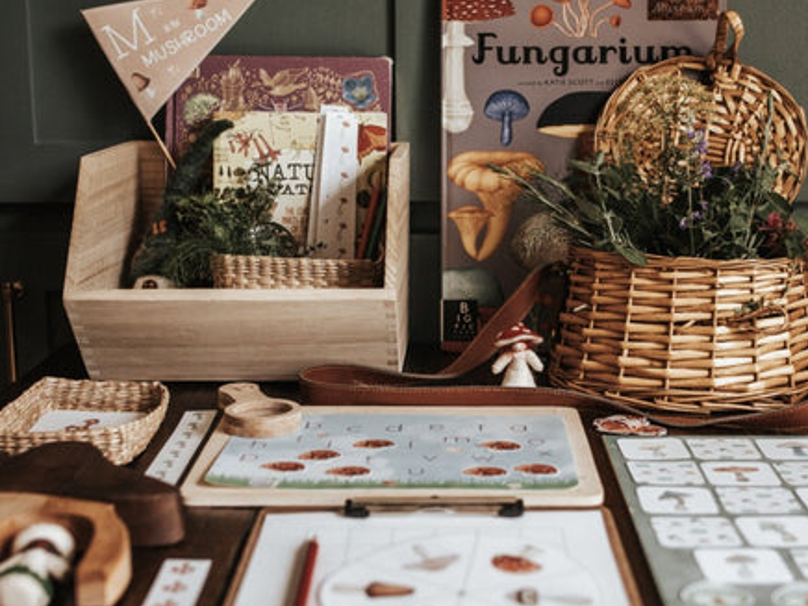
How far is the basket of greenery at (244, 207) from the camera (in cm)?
151.8
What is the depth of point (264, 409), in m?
1.205
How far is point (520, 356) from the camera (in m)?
1.326
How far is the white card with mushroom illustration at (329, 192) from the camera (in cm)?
159.5
